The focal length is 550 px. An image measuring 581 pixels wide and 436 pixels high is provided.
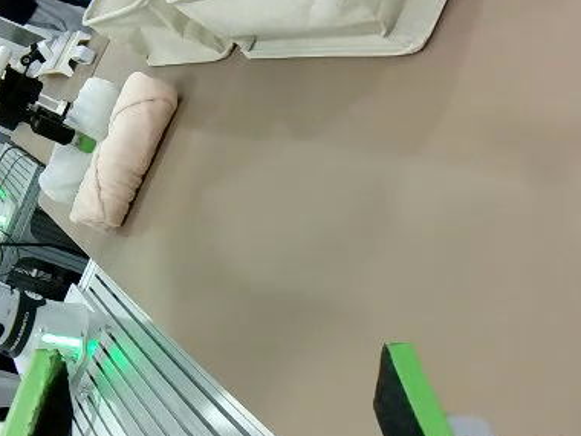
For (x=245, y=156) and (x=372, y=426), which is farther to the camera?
(x=245, y=156)

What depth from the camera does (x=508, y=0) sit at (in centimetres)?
37.2

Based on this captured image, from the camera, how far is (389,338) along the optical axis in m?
0.351

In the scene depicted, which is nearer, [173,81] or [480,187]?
[480,187]

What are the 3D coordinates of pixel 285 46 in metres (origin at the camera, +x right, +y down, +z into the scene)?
(-0.003, -0.171, 0.529)

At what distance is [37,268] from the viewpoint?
2.047m

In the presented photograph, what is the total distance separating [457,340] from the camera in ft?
1.032

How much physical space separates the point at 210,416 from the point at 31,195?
1.569m

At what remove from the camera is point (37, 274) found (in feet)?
6.734

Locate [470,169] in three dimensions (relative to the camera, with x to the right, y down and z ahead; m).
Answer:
(0.121, -0.033, 0.354)

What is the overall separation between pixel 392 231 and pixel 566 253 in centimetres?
13.2

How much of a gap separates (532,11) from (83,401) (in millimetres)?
964

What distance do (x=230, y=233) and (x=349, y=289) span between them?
17.3 centimetres

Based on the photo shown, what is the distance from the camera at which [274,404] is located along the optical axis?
401mm

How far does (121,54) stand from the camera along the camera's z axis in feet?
3.580

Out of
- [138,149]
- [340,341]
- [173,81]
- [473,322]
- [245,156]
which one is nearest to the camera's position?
[473,322]

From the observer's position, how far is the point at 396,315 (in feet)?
1.162

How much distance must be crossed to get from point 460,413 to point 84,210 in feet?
1.801

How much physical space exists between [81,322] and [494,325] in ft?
2.908

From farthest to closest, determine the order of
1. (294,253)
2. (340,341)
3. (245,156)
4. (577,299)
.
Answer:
(245,156), (294,253), (340,341), (577,299)

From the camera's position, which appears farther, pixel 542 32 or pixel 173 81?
pixel 173 81

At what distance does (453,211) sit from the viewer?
35.2 cm

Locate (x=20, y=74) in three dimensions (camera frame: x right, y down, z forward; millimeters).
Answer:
(-405, -222, 741)
